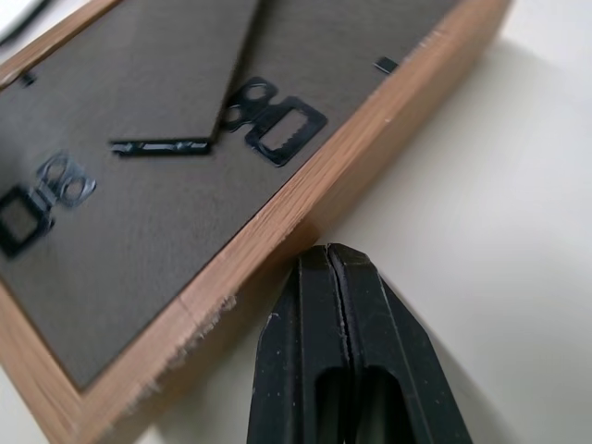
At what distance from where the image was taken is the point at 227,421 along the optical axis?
89 mm

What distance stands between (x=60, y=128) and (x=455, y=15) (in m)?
0.120

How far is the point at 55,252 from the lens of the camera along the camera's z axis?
91 millimetres

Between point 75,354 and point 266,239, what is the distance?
0.047 meters

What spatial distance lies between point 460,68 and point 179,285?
10.3cm

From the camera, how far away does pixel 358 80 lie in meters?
0.099

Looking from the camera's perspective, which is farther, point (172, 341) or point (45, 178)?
point (45, 178)

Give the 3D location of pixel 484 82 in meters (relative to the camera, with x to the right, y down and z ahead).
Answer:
(0.065, -0.047, 0.122)

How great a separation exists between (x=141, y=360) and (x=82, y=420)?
0.015m

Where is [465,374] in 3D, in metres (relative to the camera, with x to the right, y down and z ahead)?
(0.041, 0.036, 0.086)

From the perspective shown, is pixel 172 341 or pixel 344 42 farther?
pixel 344 42

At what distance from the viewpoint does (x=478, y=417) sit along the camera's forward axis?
81 millimetres

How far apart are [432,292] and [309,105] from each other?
0.195ft

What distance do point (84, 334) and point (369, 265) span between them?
63 millimetres

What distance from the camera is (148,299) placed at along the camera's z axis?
0.260 feet

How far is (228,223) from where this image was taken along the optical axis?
3.35 inches

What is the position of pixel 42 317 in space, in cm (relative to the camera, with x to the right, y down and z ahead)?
(-5.7, 2.2, 8.2)

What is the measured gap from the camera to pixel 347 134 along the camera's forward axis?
0.091m

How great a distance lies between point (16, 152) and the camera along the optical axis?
108 millimetres

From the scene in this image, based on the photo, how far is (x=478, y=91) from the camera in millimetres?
121
